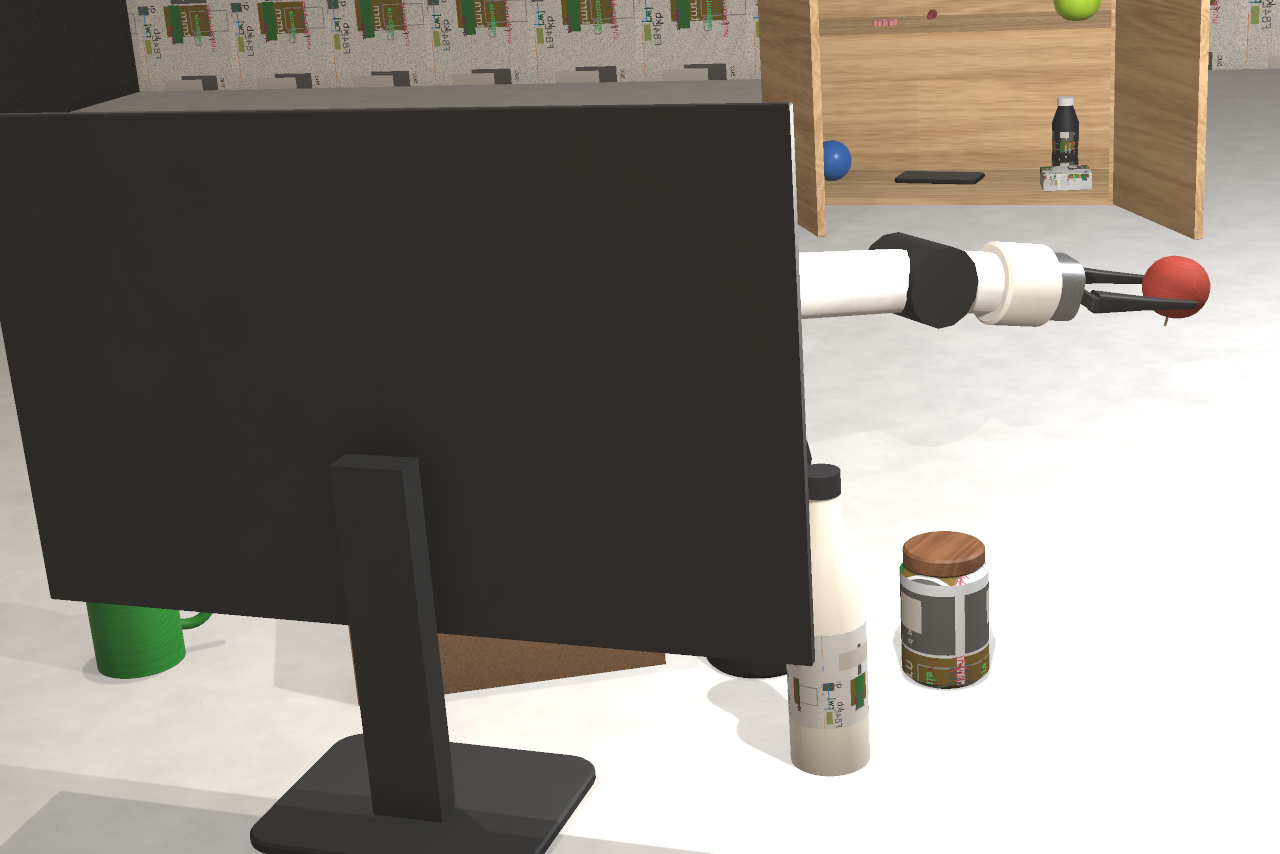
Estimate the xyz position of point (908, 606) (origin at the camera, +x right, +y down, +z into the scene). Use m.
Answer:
(0.216, 0.144, 1.487)

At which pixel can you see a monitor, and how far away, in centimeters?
(419, 405), 125.4 centimeters

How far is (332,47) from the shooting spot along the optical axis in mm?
5136

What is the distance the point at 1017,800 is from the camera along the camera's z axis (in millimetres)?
1326

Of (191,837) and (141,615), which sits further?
(141,615)

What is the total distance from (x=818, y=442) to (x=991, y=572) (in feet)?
1.347

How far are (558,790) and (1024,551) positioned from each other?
23.38 inches

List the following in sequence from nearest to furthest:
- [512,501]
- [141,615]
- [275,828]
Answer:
[512,501], [275,828], [141,615]

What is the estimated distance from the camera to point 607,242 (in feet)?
3.839

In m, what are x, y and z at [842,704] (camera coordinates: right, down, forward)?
(0.148, 0.203, 1.358)

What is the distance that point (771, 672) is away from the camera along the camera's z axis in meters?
1.530

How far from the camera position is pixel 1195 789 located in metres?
1.324

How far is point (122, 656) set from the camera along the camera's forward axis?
1610 millimetres

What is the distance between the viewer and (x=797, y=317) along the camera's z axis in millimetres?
1145

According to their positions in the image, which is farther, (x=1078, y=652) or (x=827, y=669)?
(x=1078, y=652)

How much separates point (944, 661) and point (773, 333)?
1.445 feet

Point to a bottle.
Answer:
(840, 647)

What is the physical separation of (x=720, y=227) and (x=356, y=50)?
4163 mm

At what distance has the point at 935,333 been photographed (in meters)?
2.465
